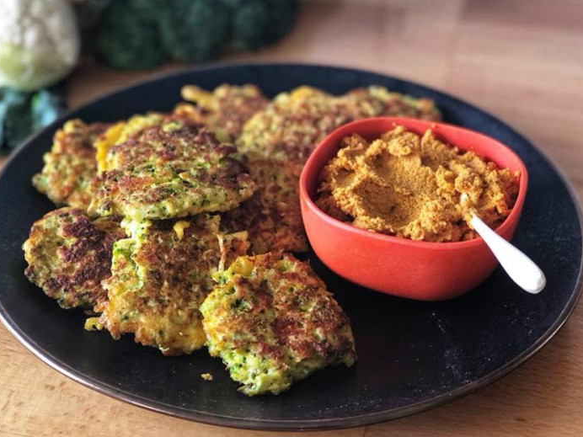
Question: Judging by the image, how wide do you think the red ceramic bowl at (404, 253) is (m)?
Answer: 0.099 metres

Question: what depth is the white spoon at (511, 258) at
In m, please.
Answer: 0.530 metres

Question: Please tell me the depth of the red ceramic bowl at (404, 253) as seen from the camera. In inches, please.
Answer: 21.4 inches

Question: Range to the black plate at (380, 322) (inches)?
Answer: 22.4 inches

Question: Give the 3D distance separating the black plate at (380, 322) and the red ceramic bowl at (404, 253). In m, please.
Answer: 0.044 metres

